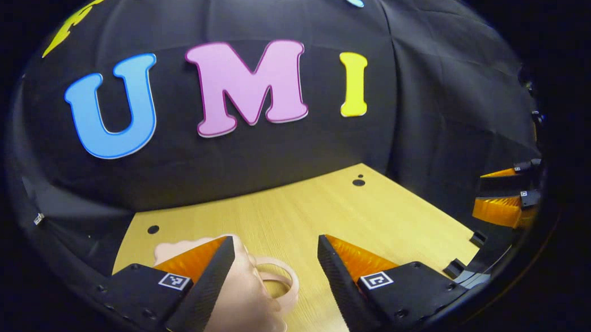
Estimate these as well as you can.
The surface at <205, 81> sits 424 millimeters from the camera.
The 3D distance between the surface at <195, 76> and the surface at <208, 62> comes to 58 millimeters.
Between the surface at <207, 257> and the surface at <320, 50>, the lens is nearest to the surface at <207, 257>.
